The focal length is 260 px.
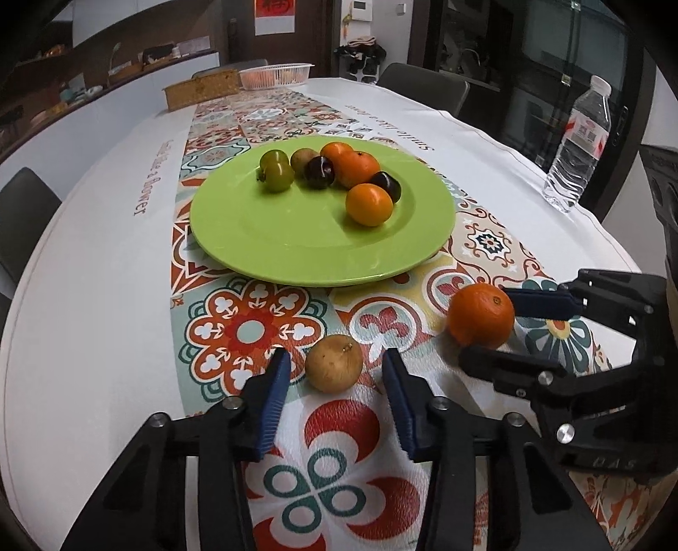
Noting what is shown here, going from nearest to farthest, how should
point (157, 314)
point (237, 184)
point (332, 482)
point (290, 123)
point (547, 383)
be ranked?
point (547, 383), point (332, 482), point (157, 314), point (237, 184), point (290, 123)

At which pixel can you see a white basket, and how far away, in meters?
(276, 75), 0.631 meters

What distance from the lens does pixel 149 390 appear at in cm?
11.2

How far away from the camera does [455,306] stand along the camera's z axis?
12.7 centimetres

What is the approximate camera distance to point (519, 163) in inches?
13.95

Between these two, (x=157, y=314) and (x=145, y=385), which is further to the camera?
(x=157, y=314)

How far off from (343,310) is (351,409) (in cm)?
5.7

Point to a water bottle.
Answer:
[579, 146]

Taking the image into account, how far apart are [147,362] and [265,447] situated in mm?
106

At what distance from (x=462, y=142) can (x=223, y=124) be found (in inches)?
17.24

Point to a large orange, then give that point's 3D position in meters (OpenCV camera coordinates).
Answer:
[481, 316], at (0.072, 0.014, 0.115)

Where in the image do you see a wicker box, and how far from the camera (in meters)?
(201,89), 0.576 meters

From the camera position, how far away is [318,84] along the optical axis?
27.38 inches

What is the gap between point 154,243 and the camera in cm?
18.3

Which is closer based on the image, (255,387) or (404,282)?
(255,387)

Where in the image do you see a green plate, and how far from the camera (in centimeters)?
(263, 237), 17.3 centimeters

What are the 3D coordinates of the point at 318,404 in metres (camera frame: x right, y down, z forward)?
(-0.008, 0.056, 0.117)

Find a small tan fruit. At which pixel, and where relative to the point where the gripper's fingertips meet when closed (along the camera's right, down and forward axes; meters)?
[334, 363], offset (-0.001, -0.003, -0.025)

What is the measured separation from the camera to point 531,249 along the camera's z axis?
0.644ft

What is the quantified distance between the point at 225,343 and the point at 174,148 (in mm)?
388

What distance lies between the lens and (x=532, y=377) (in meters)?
0.082

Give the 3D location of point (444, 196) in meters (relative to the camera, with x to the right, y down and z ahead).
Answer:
(0.091, -0.076, 0.196)

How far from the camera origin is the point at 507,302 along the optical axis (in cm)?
11.7
